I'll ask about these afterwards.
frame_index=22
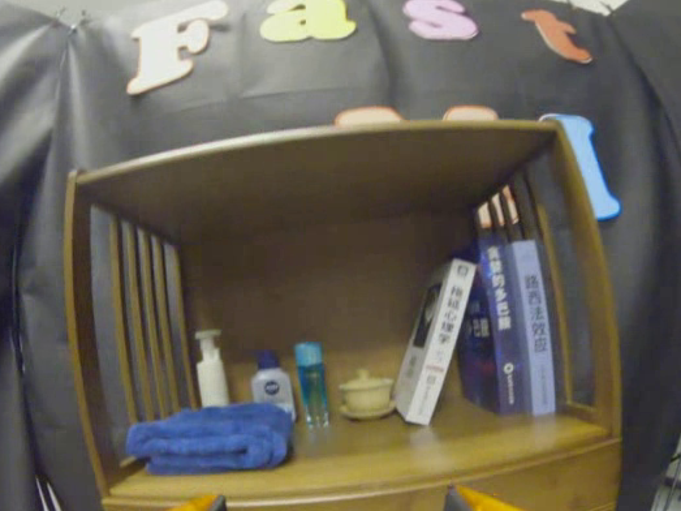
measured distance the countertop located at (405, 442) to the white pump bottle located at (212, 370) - 333 millimeters.
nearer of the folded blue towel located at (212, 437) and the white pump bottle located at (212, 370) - The folded blue towel.
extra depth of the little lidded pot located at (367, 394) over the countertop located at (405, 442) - 141 millimeters.
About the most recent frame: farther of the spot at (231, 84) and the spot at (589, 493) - The spot at (231, 84).
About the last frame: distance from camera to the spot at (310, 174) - 532 millimeters.
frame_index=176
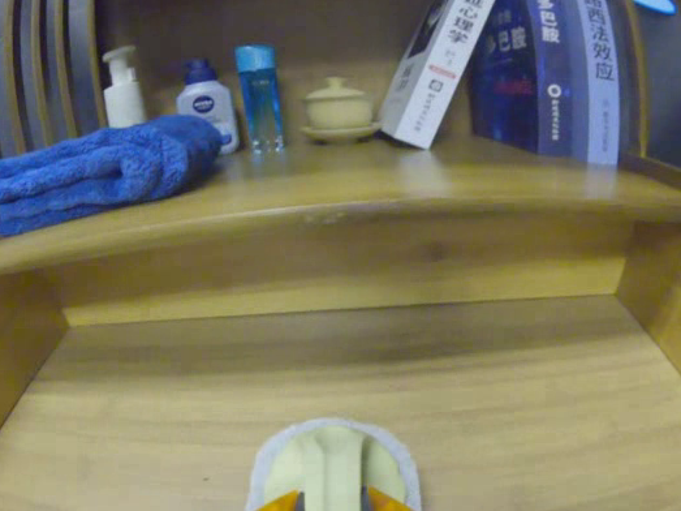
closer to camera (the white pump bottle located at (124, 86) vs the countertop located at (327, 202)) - The countertop.
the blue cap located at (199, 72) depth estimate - 425 millimeters.
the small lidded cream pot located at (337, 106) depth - 413 millimeters.
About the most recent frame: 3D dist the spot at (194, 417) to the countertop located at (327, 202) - 162 millimeters.
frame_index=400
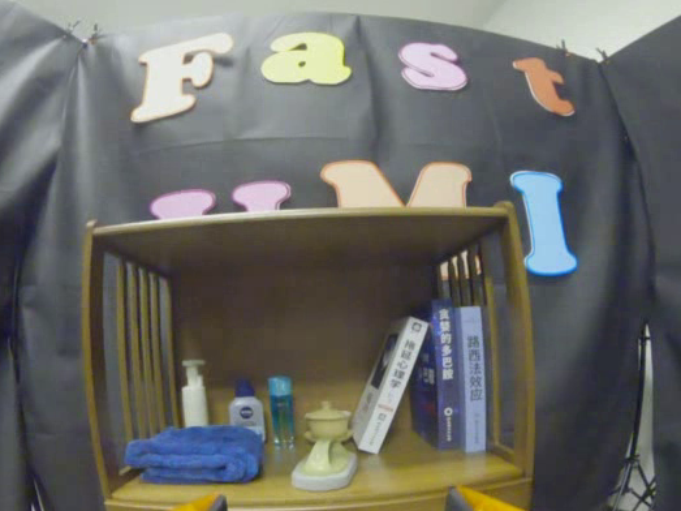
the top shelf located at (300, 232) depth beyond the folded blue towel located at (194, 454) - 126 millimeters.
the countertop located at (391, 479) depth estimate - 476 millimeters.
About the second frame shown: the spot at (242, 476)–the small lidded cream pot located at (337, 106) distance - 382 millimeters.
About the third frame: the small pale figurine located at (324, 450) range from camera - 483 millimeters.
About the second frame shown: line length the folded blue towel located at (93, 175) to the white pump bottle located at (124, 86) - 261 millimeters.
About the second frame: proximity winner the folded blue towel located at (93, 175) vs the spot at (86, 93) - The folded blue towel located at (93, 175).
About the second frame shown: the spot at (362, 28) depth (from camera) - 473 millimeters.
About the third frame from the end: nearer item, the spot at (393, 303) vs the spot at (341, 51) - The spot at (393, 303).
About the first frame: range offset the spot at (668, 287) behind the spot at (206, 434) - 448 millimeters.
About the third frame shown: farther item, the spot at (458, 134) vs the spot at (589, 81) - The spot at (589, 81).
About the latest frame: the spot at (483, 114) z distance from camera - 1125 millimeters.
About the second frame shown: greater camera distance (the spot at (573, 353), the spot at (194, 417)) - The spot at (573, 353).
